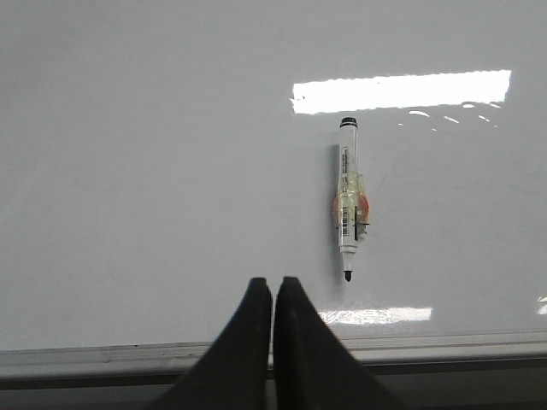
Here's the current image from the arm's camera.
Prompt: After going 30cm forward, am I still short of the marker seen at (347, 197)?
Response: No.

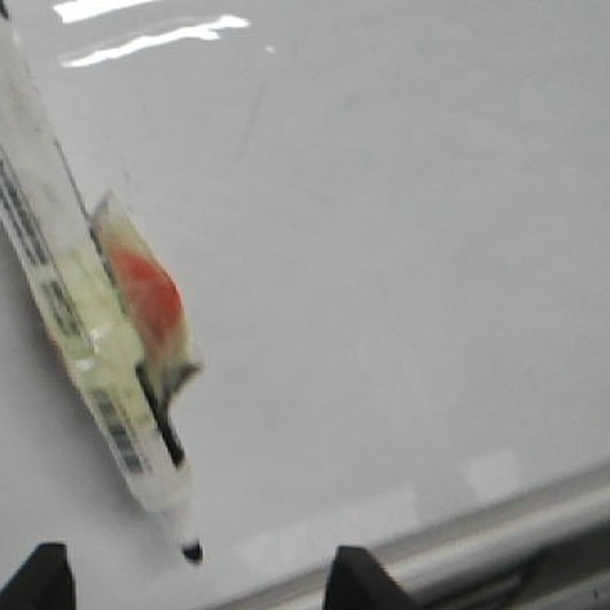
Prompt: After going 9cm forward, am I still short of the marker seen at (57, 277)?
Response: No.

